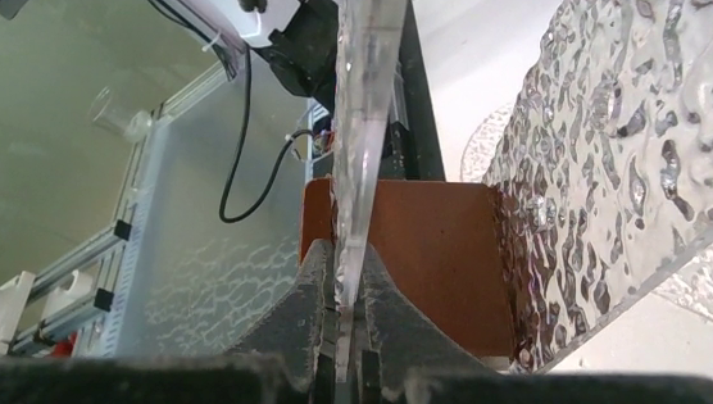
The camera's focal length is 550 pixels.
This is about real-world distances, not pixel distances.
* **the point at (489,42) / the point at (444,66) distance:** 53 mm
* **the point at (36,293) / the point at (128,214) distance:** 241 mm
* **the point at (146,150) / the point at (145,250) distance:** 269 mm
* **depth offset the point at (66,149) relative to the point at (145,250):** 212 mm
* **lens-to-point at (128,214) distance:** 912 mm
